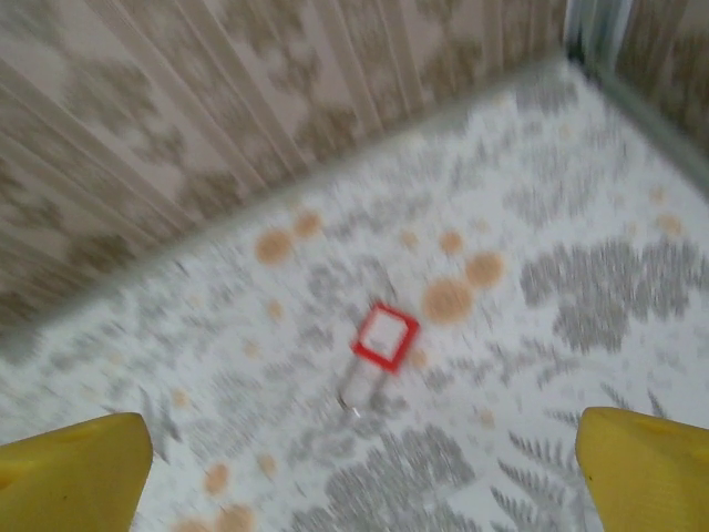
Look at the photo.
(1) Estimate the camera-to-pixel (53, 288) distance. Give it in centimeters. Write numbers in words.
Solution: Fifty centimetres.
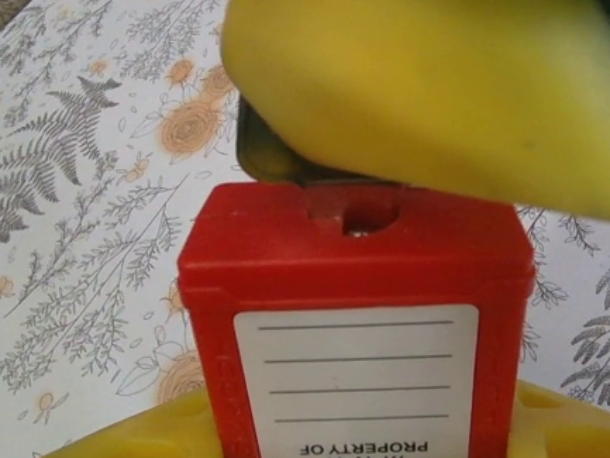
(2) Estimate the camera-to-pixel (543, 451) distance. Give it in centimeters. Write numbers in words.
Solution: Seven centimetres.
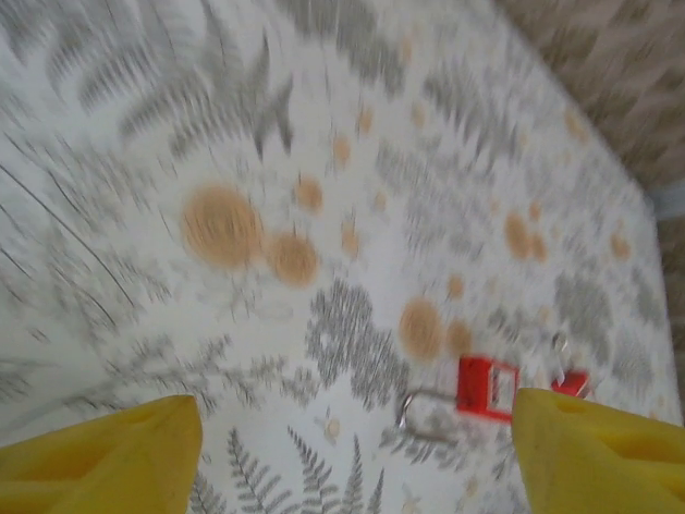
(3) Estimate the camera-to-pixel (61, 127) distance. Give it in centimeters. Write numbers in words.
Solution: Seventeen centimetres.
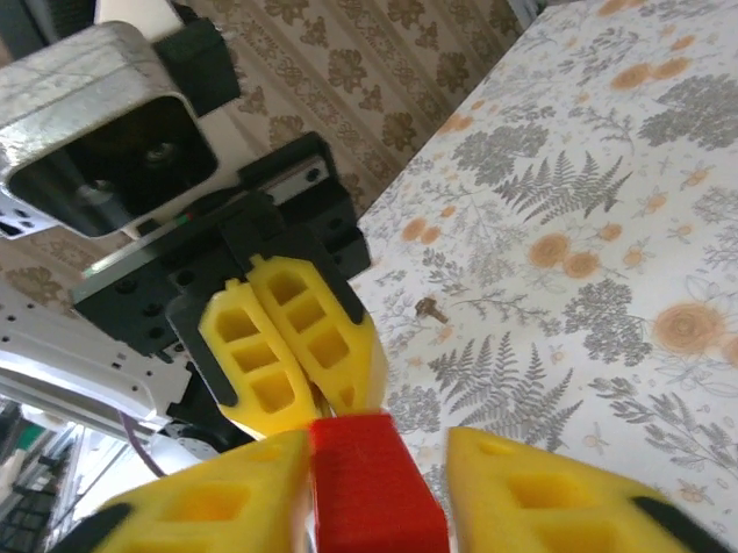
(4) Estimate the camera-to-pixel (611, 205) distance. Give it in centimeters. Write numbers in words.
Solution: Forty-two centimetres.
